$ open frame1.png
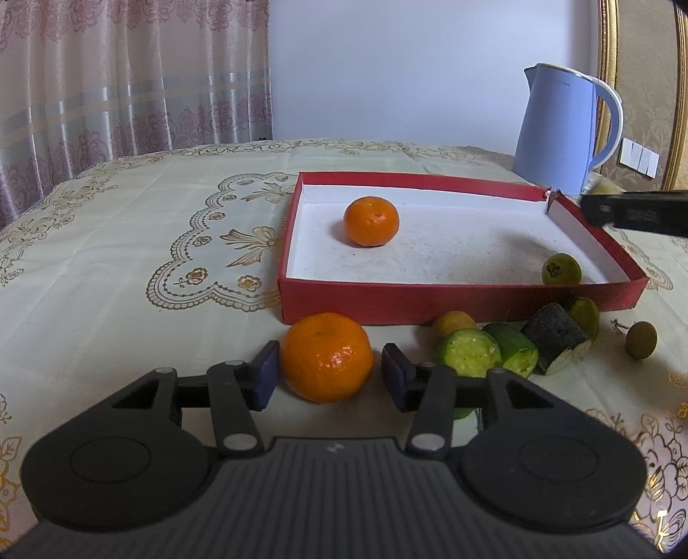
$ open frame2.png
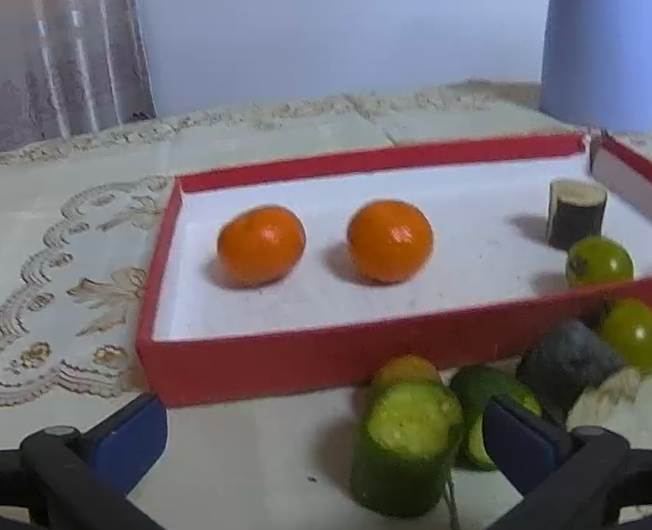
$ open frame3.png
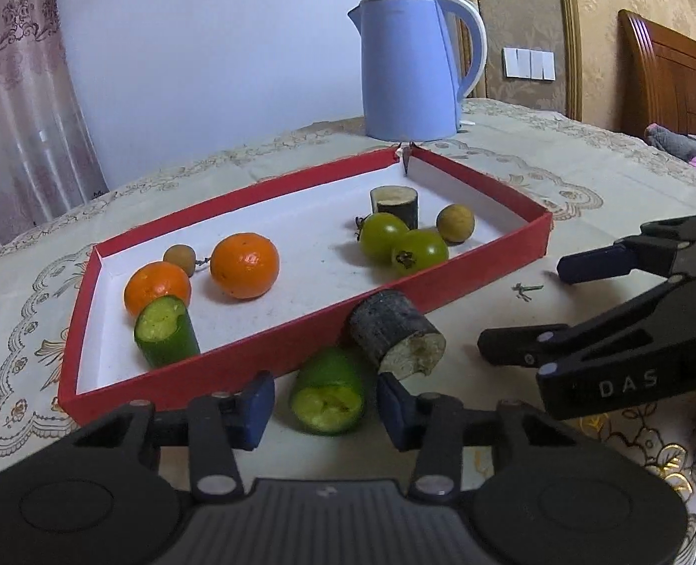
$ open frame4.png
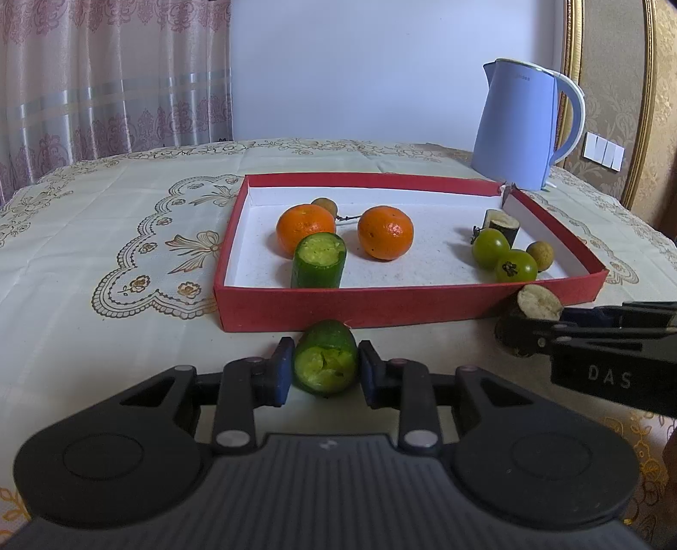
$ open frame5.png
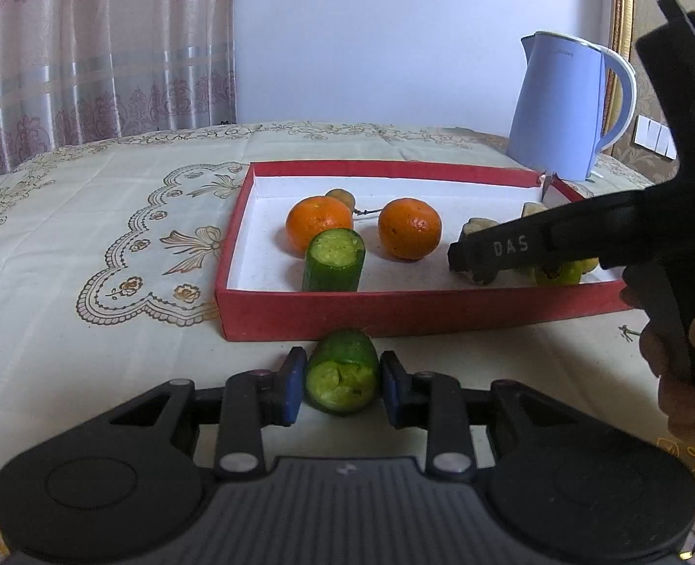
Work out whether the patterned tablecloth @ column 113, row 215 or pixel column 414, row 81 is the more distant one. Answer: Pixel column 414, row 81.
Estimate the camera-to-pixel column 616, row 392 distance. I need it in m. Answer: About 0.161 metres.
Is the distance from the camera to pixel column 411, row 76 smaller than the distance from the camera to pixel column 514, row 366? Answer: No.
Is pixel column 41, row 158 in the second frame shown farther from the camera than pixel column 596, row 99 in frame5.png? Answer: Yes.
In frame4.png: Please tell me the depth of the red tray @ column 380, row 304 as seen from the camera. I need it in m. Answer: About 0.177 metres.
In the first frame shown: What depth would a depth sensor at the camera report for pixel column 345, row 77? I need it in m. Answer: About 1.065 metres.
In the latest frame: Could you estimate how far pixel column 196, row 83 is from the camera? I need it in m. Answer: About 1.051 metres.
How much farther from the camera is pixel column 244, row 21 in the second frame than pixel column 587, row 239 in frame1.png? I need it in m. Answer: 0.925 metres.
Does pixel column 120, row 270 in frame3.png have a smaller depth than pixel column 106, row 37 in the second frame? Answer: Yes.
